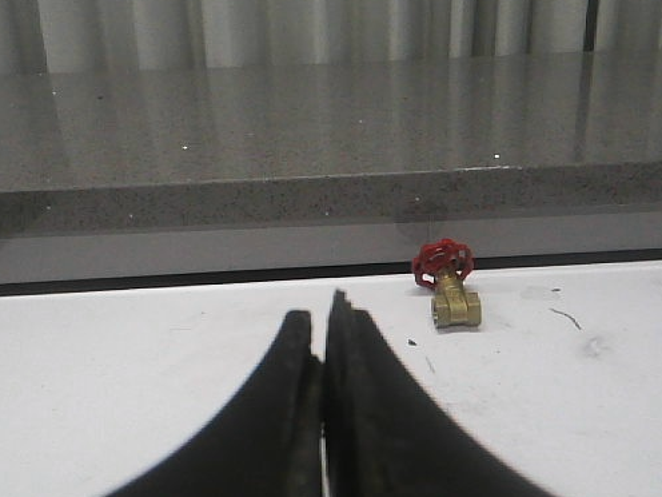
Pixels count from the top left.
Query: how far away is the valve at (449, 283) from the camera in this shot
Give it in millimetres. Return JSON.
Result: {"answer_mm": 516}
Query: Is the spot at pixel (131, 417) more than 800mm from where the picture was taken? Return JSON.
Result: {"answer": false}
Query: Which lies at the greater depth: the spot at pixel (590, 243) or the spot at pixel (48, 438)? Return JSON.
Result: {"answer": "spot at pixel (590, 243)"}
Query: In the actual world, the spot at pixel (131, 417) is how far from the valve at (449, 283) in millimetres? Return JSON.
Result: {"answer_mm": 250}
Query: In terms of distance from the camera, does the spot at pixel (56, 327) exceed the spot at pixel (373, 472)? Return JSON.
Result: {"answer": true}
